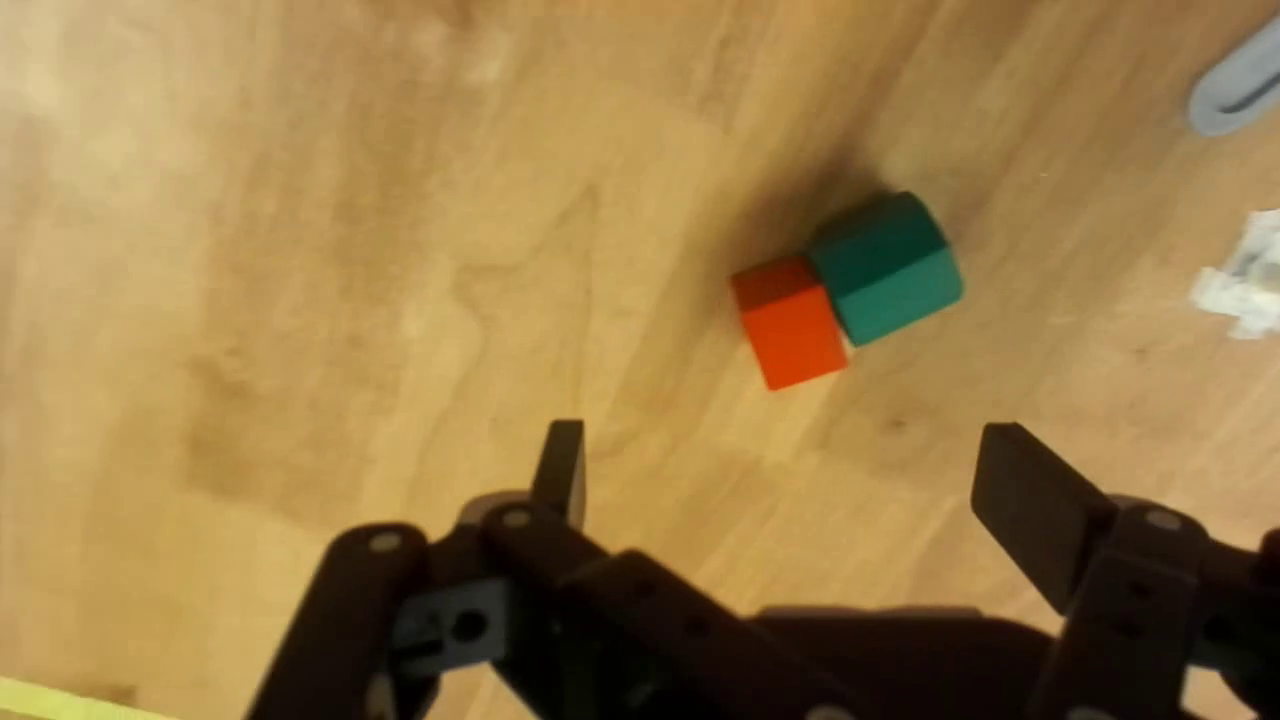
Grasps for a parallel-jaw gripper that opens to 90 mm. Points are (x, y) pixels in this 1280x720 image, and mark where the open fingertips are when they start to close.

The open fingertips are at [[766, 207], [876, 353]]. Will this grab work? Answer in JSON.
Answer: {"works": true}

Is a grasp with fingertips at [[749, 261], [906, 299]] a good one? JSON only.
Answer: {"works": false, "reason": "finger_hits_object"}

